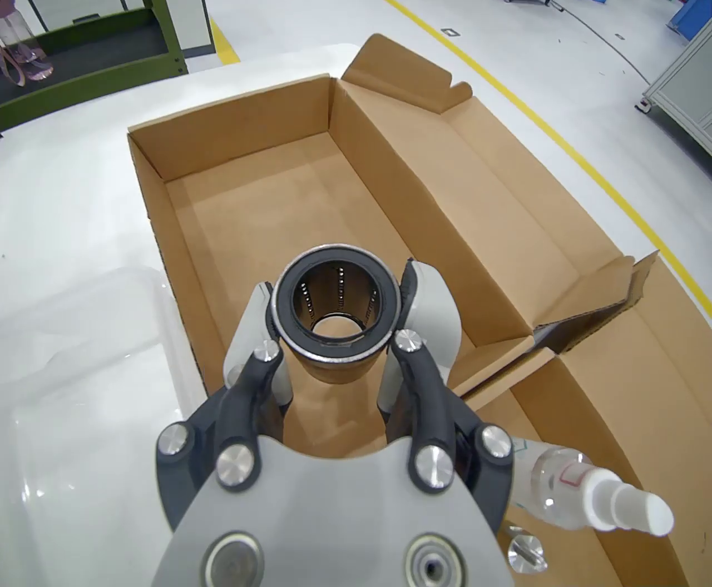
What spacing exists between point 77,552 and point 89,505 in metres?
0.04

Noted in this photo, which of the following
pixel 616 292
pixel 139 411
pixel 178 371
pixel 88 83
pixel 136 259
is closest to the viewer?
pixel 178 371

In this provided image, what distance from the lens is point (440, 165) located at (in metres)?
0.27

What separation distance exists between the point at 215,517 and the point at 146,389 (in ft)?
0.71

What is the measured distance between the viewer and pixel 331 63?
0.40 metres

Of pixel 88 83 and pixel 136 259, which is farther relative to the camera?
pixel 88 83

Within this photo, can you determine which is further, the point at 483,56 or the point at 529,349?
the point at 483,56

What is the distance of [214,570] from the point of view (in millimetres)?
43

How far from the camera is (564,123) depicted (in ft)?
4.88

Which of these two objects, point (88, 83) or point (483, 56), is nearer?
point (88, 83)

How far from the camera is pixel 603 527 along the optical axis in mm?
97

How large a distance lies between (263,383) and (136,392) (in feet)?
0.67

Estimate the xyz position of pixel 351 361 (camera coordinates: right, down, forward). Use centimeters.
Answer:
(0.3, 2.8, 9.8)

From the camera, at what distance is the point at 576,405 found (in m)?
0.18

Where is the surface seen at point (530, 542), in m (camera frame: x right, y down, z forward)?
(0.119, 0.161, 0.149)

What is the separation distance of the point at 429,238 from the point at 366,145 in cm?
12.0

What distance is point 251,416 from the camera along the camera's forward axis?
0.228 feet

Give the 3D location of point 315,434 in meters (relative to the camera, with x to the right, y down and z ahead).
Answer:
(-0.020, 0.118, 0.208)

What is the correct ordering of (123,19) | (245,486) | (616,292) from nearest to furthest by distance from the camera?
(245,486) < (616,292) < (123,19)

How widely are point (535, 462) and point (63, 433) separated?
33.2 cm

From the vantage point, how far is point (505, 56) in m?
1.74

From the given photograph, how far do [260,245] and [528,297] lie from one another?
0.793ft

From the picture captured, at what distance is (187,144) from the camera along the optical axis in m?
0.27
